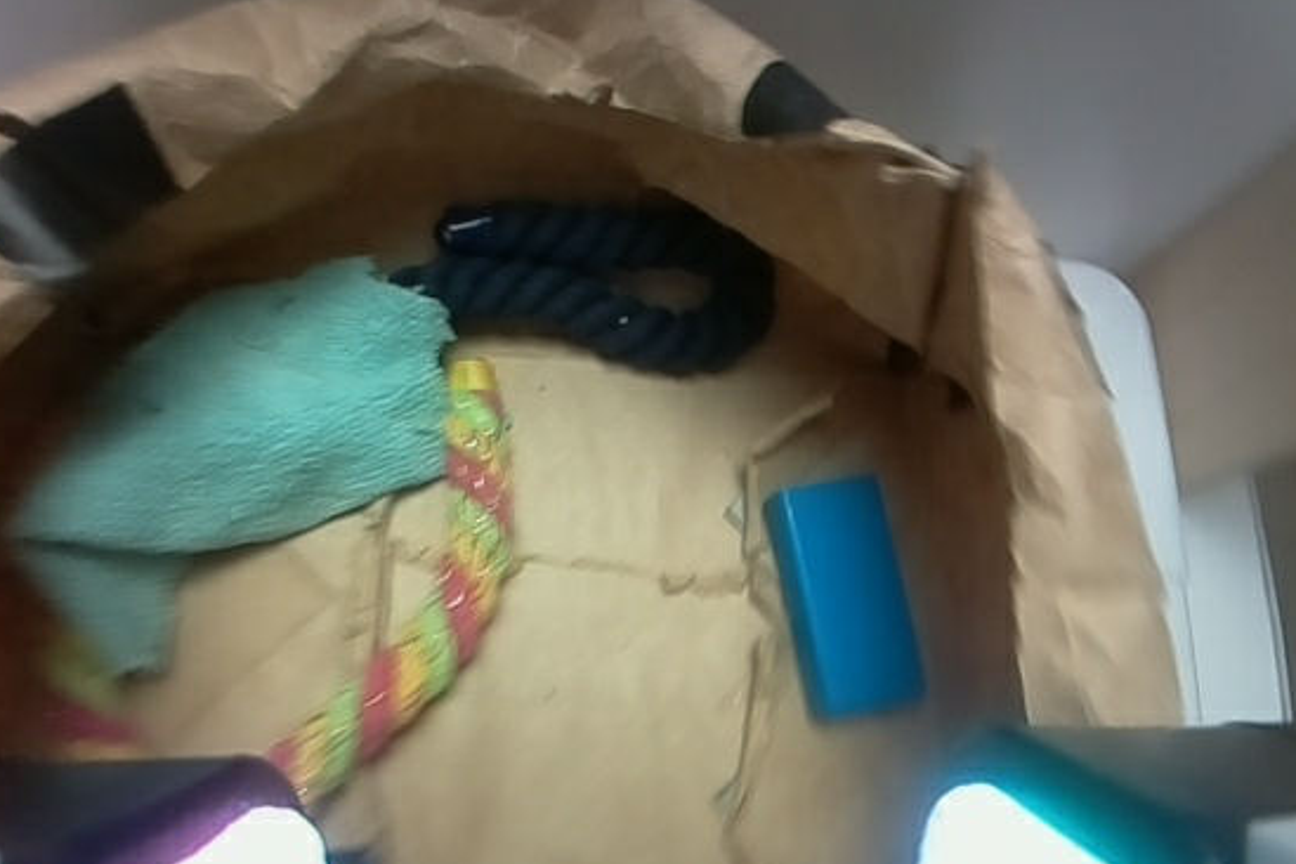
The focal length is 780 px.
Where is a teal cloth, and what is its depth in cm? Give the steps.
Position in the image: (284, 404)
Edges: (38, 581), (441, 304)
Size in pixels = √((441 − 38)² + (581 − 304)²) = 489 px
True size ≈ 12.2 cm
Depth = focal length × true size ÷ size in pixels = 780 × 12.2 ÷ 489 = 19.5 cm
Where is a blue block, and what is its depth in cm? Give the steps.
Position in the image: (829, 527)
Edges: (819, 485), (871, 713)
Size in pixels = √((871 − 819)² + (713 − 485)²) = 234 px
True size ≈ 6.3 cm
Depth = focal length × true size ÷ size in pixels = 780 × 6.3 ÷ 234 = 21.0 cm
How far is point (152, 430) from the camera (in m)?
0.18
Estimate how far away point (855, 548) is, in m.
0.21
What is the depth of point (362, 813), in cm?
20.1
